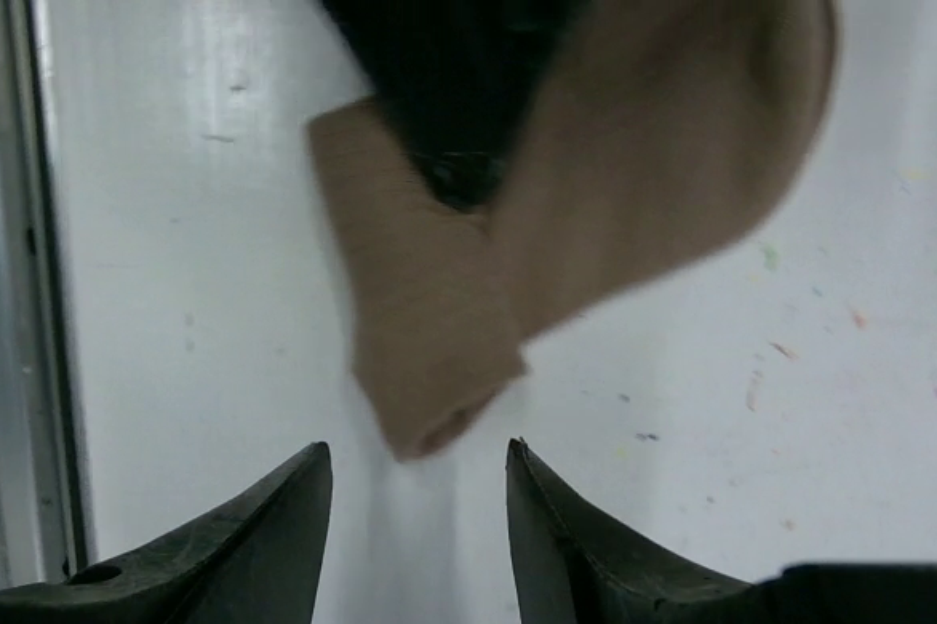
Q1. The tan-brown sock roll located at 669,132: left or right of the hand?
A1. right

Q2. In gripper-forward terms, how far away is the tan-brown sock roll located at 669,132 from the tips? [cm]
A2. 10

